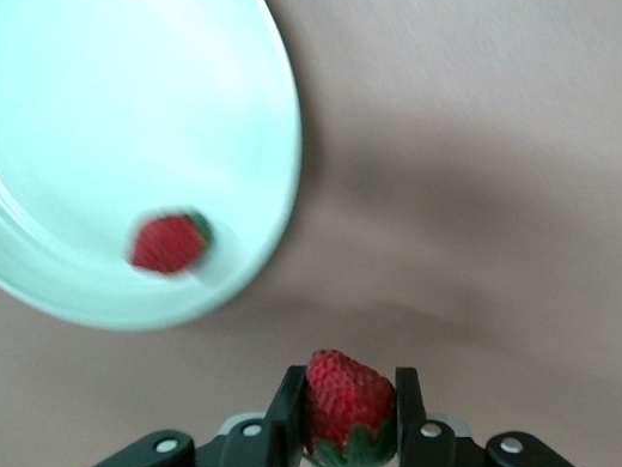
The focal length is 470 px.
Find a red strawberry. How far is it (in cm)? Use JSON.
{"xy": [170, 242], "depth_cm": 21.2}
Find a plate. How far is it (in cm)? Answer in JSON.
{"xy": [146, 93], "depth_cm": 21.5}
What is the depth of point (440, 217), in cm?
21.7
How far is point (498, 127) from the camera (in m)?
0.203
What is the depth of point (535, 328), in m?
0.226
